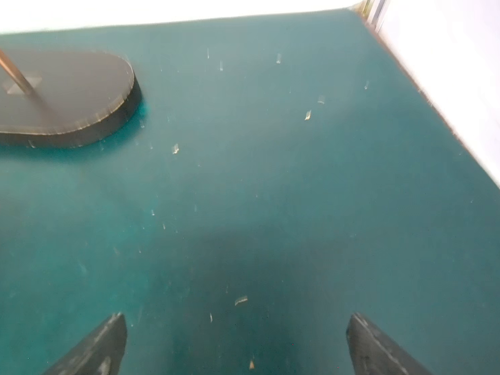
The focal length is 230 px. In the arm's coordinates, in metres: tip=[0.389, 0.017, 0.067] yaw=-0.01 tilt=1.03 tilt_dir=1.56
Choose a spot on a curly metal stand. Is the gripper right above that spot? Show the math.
Curly metal stand: pixel (24, 95)
Spot straight below the gripper: (229, 338)
Gap right in the picture ≈ -0.212 m
Gap up in the picture ≈ 0.201 m
Picture right, in the arm's axes = (cos(yaw), sin(yaw)) = (cos(-0.01), sin(-0.01)) = (1.000, -0.010)
Picture up, in the arm's axes = (-sin(yaw), cos(yaw)) = (0.010, 1.000)
Move = gap right × picture right + gap up × picture up = -0.212 × (1.000, -0.010) + 0.201 × (0.010, 1.000) = (-0.210, 0.203) m
Goal = tip + move = (0.389, 0.017) + (-0.210, 0.203) = (0.179, 0.220) m
Distance to move = √((-0.210)² + 0.203²) = 0.292 m
Lined up (within 0.02 m)? 0.292 ≥ 0.02, so no
